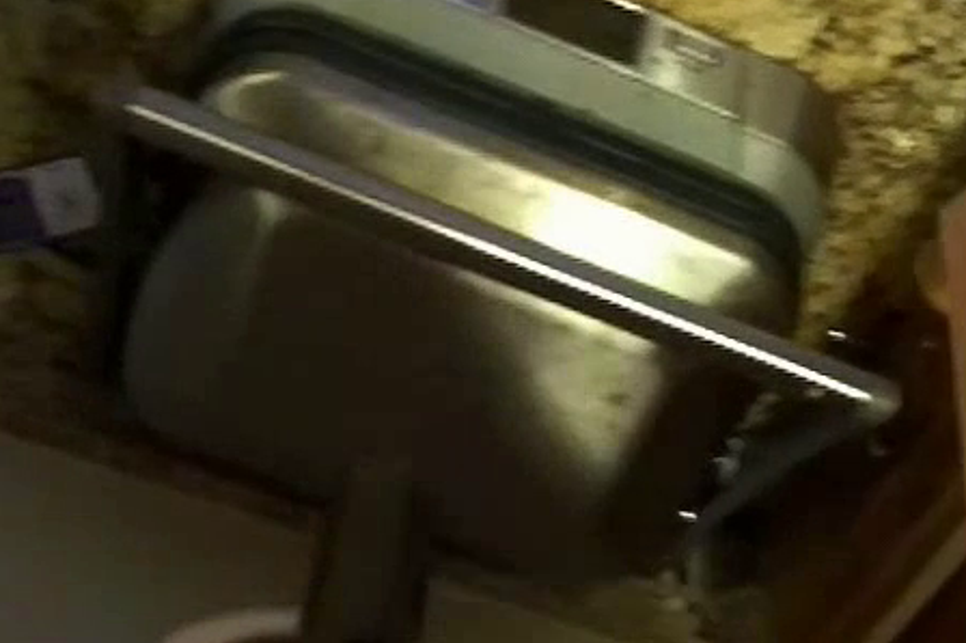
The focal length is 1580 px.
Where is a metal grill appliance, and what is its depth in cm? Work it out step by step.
Position in the image: (484, 264)
Endpoints: (128, 106), (886, 416)
Size in pixels = sqrt((886 - 128)^2 + (416 - 106)^2) = 819 px
Actual size: about 31.8 cm
Depth = focal length * actual size / size in pixels = 1580 * 31.8 / 819 = 61.3 cm
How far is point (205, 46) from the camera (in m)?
0.70
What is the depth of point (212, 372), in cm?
74.8
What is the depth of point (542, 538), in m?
0.79
